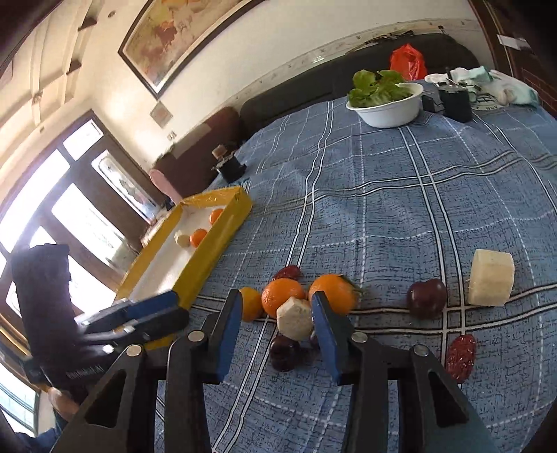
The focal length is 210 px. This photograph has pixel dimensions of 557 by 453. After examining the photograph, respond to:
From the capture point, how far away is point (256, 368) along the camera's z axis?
16.3 cm

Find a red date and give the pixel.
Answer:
[460, 357]

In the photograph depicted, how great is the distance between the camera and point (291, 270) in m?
0.20

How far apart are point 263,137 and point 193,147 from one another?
1023mm

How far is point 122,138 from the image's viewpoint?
2411 millimetres

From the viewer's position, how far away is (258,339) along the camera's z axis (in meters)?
0.18

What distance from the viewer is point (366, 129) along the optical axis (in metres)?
0.33

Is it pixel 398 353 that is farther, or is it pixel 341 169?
pixel 341 169

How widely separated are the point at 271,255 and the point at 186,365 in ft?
0.65

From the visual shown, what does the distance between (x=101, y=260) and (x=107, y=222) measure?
21.72 inches

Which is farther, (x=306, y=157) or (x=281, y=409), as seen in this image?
(x=306, y=157)

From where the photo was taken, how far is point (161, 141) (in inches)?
91.99

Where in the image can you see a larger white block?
(491, 278)

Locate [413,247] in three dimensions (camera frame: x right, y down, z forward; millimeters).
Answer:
(120, 5, 157)

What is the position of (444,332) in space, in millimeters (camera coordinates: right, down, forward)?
(115, 62, 100)

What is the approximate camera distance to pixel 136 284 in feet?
1.31

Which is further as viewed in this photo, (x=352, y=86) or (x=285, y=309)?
(x=352, y=86)

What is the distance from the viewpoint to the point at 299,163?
36.8 cm

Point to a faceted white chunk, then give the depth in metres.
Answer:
[294, 318], 0.144 metres

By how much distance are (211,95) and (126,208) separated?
6.833 feet
